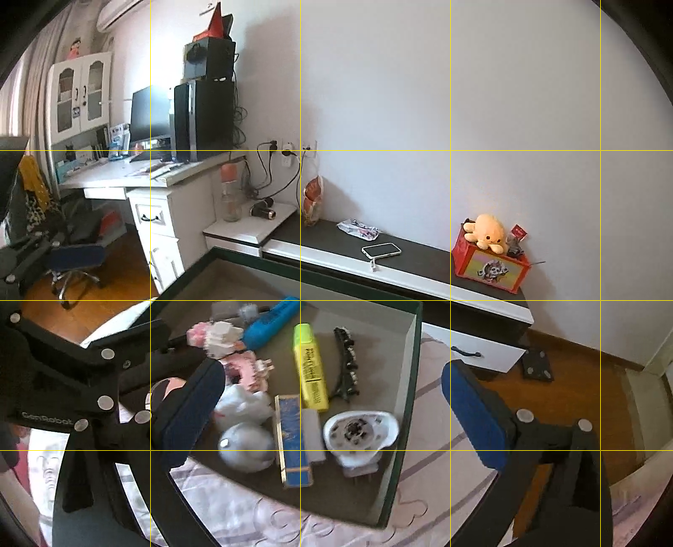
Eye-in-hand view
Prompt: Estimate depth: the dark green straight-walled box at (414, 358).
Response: ~22.9 cm

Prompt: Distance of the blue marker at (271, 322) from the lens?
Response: ~28.3 cm

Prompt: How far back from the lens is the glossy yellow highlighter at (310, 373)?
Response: ~24.1 cm

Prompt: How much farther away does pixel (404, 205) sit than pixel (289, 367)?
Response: ~83.0 cm

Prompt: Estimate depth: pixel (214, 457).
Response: ~17.1 cm

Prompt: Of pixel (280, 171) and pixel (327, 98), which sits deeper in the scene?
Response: pixel (280, 171)

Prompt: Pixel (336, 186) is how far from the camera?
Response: ~112.3 cm

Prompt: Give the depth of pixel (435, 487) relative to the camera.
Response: ~16.7 cm

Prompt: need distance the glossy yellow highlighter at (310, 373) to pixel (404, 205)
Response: ~101.9 cm

